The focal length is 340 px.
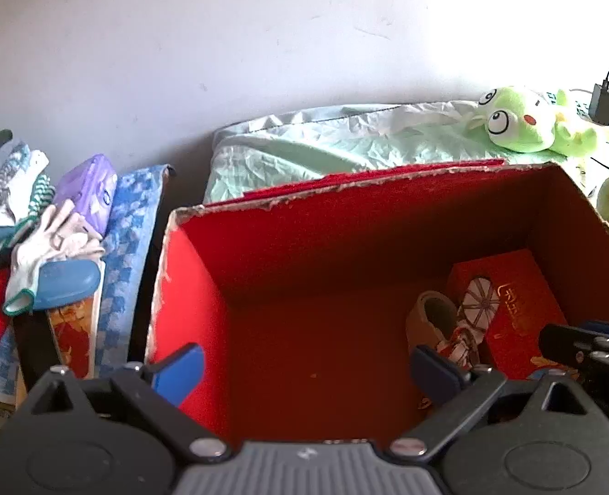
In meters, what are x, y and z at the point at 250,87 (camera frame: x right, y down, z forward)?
(-0.090, -0.268, 0.523)

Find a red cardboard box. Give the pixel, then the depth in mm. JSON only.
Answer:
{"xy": [346, 221], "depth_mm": 238}

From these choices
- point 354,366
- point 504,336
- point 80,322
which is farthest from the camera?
point 80,322

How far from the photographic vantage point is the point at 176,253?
0.695ft

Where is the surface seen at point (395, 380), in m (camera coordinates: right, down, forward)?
(0.072, 0.104, 0.249)

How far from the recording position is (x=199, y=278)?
0.245m

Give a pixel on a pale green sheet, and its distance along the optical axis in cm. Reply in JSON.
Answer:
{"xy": [323, 143], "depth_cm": 47.4}

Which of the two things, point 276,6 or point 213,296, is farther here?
point 276,6

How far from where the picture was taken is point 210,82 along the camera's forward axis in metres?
0.509

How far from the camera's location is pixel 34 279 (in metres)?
0.305

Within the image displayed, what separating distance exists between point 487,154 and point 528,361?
0.317 m

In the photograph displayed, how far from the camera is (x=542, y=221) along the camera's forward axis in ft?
0.787

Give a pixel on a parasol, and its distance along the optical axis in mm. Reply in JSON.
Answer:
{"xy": [474, 308], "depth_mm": 229}

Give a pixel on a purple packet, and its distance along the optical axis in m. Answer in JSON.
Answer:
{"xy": [89, 189], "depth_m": 0.423}

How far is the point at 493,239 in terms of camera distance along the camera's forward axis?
264 mm

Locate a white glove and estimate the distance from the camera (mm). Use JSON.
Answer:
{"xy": [47, 244], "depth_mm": 362}

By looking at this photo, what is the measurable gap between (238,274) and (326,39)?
407 mm

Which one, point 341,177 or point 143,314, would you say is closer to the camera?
point 341,177

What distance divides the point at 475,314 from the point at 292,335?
0.152 m

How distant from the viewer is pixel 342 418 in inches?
9.30

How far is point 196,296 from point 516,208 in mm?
258

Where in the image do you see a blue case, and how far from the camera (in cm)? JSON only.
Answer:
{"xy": [66, 283], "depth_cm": 33.9}

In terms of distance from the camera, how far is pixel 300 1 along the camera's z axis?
415 mm
